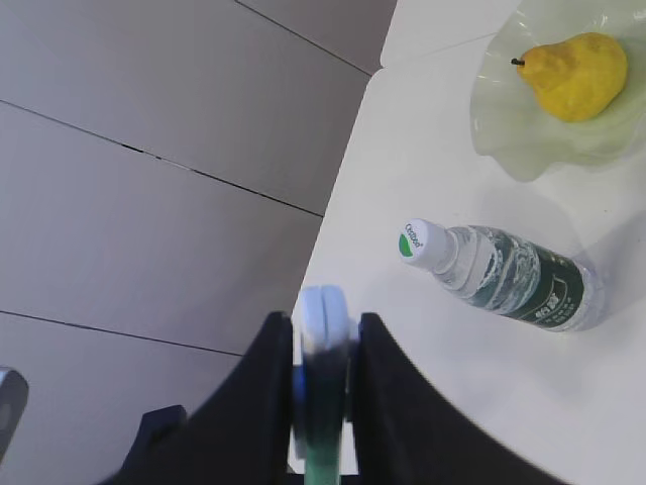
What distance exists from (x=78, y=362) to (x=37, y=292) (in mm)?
187

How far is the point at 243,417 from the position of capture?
75 millimetres

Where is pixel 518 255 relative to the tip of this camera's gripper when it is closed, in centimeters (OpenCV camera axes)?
(13.7, -0.3, 22.8)

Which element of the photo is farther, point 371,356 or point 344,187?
point 344,187

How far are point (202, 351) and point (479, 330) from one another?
3.106ft

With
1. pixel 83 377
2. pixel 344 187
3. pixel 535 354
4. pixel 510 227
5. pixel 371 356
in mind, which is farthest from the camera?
pixel 83 377

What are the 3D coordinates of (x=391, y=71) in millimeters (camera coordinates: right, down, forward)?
(106, -244, 797)

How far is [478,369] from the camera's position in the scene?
0.480 meters

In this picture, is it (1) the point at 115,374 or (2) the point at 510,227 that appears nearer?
(2) the point at 510,227

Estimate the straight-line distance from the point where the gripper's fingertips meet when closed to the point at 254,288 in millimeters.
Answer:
1234

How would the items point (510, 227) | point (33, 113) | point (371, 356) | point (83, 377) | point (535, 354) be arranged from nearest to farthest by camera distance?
point (371, 356) < point (535, 354) < point (510, 227) < point (33, 113) < point (83, 377)

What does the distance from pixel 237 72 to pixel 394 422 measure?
125.7 centimetres

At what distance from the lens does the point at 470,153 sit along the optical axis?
0.581m

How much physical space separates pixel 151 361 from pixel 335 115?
2.638 ft

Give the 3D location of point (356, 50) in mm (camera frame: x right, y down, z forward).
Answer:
(89, -487, 1400)

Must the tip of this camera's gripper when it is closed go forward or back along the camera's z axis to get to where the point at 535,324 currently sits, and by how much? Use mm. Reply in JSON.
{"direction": "forward", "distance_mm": 264}

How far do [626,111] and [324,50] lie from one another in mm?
1031

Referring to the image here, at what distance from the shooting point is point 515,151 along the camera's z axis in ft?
1.532

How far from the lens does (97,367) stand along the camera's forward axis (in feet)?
3.829

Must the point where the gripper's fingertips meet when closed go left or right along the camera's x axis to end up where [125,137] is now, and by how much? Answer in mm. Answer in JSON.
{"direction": "left", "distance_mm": 453}

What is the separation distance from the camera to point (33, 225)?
42.11 inches

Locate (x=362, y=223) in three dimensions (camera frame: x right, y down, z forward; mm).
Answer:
(56, 1, 737)

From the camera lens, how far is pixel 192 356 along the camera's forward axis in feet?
4.169

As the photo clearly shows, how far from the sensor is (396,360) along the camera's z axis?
92 millimetres

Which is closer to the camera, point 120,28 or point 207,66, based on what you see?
point 120,28

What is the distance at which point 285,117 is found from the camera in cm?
131.8

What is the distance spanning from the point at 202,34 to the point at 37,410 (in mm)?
940
